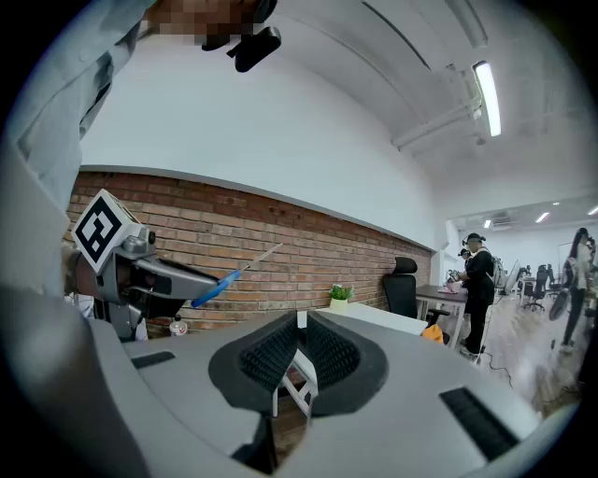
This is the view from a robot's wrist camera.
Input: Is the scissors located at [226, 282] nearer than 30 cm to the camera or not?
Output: yes
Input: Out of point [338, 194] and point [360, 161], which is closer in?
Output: Of point [338, 194] and point [360, 161], the camera is closer to point [338, 194].
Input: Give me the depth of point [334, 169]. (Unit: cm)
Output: Point [334, 169] appears at a camera distance of 99.6 cm.
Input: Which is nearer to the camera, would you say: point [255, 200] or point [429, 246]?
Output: Weighing point [255, 200] against point [429, 246] for camera distance, the nearer is point [255, 200].
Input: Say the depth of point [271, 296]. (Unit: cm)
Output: The distance between the lens and point [271, 296] is 83.7 cm.
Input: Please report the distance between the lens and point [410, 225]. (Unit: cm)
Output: The depth at point [410, 225] is 156.8 cm.
